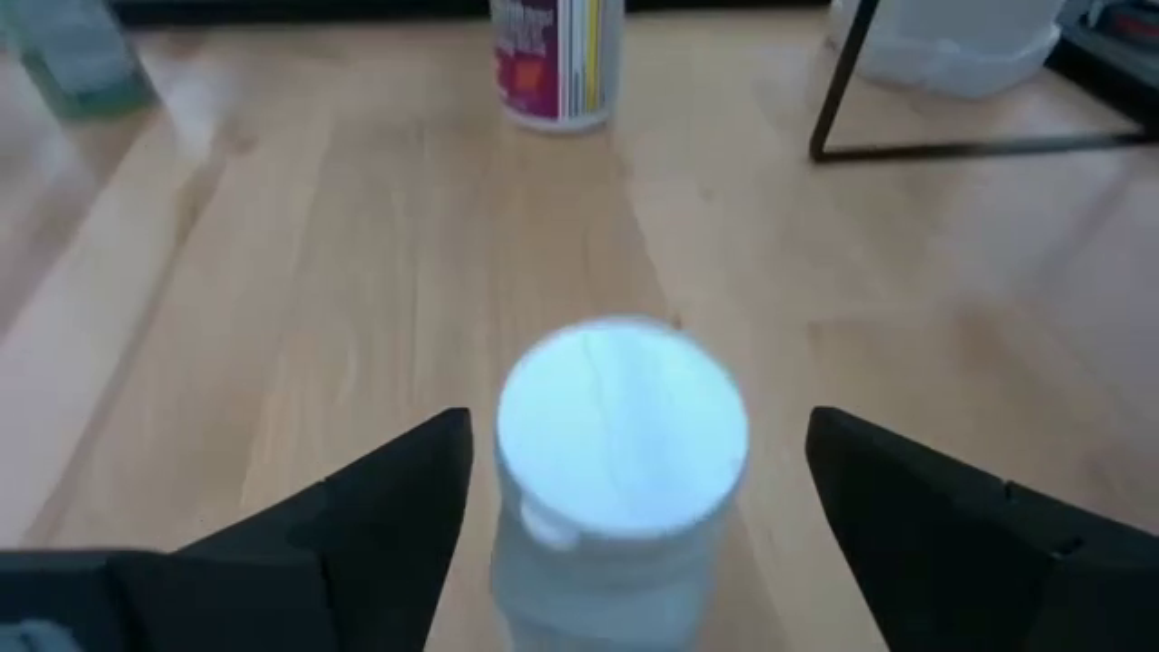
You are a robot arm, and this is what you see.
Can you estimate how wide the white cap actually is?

roughly 3.8 centimetres

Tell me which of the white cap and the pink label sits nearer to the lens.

the white cap

